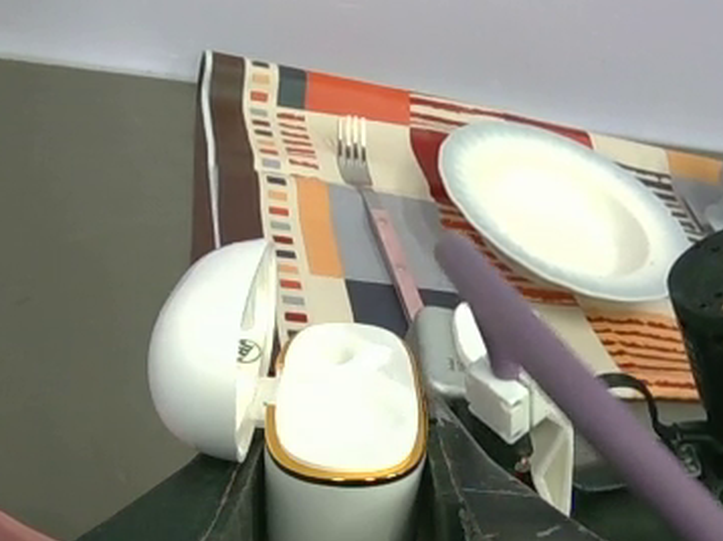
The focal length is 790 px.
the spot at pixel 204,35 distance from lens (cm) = 65.0
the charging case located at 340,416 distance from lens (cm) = 10.9
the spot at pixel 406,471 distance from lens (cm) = 10.2
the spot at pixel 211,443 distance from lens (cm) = 10.1
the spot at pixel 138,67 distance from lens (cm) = 64.6
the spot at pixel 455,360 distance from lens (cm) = 23.9
